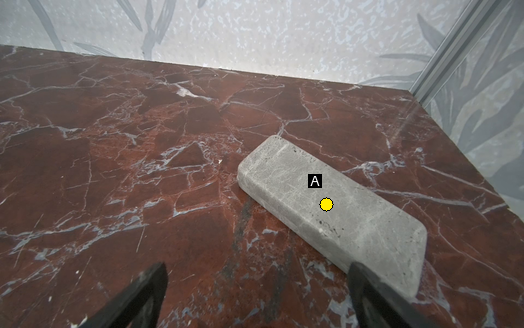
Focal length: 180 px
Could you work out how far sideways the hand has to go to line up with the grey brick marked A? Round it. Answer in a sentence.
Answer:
Lining my fingers up with the grey brick marked A takes a sideways move of 6 centimeters right.
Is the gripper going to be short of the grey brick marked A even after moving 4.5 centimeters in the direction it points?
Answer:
Yes.
